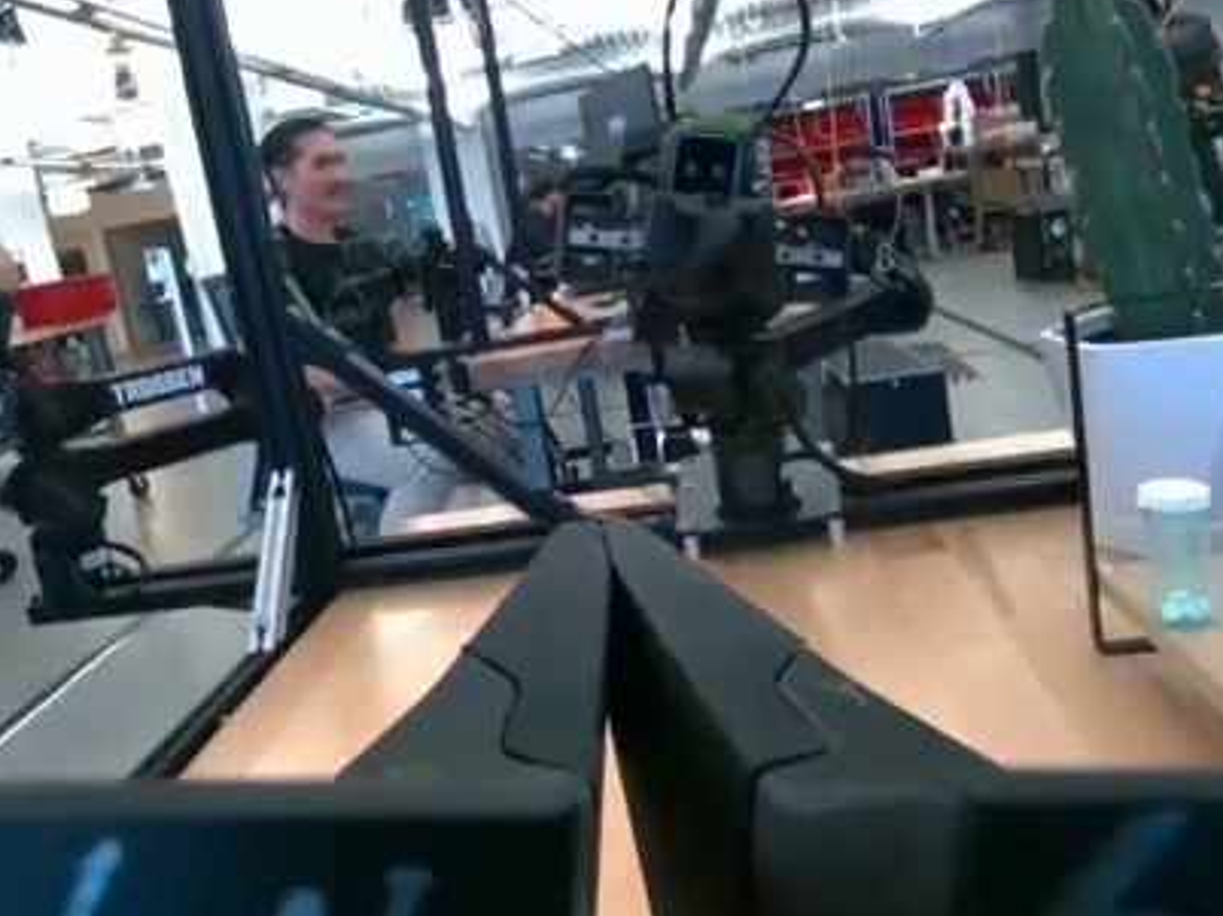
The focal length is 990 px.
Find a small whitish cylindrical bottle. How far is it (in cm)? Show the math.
Position in the image: (1175, 497)
Opposite edges: (1173, 478), (1178, 627)
Size in pixels = sqrt((1178 - 1173)^2 + (627 - 478)^2) = 149 px
Real size ≈ 6.6 cm
Depth = focal length * real size / size in pixels = 990 * 6.6 / 149 = 43.9 cm
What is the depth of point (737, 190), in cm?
63.9
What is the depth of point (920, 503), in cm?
74.1
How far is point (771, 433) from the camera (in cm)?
74.9
